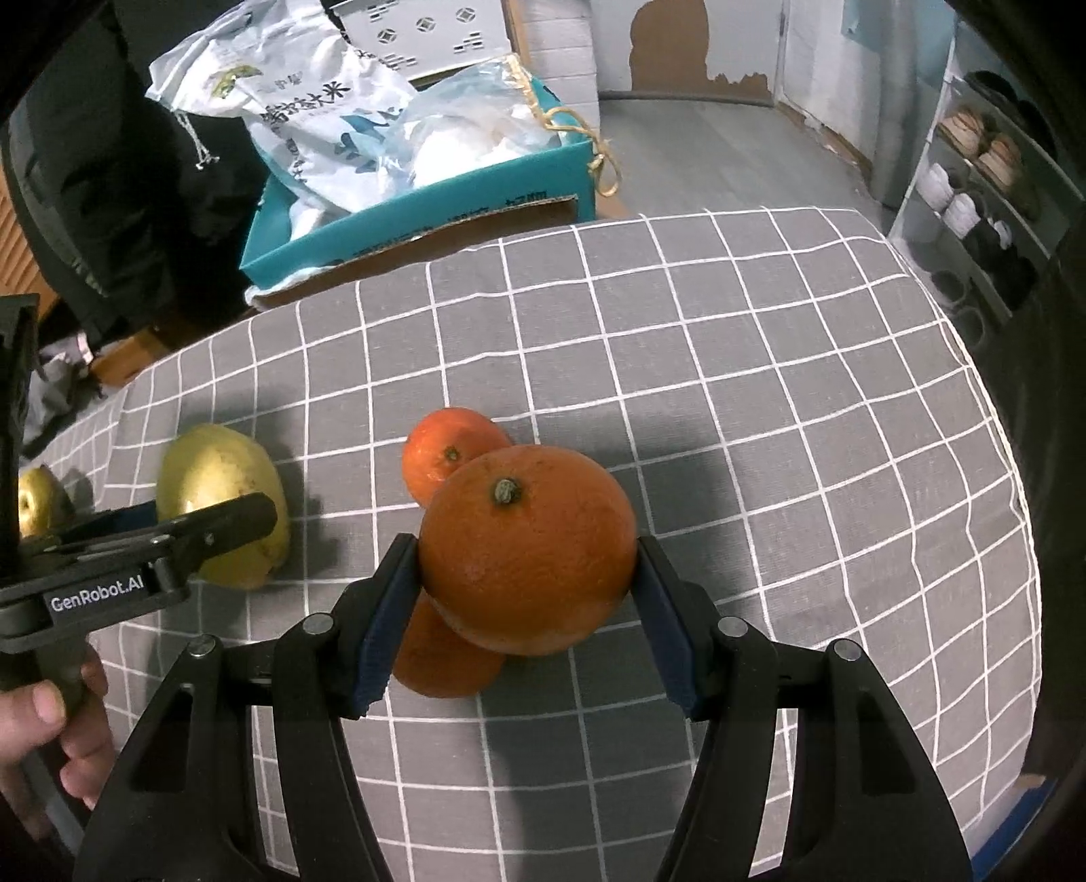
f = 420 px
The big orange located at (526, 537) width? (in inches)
2.2 in
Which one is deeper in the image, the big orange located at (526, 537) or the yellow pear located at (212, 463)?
the yellow pear
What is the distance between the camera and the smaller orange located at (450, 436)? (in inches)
5.8 in
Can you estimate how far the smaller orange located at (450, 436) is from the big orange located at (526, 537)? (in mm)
66 mm
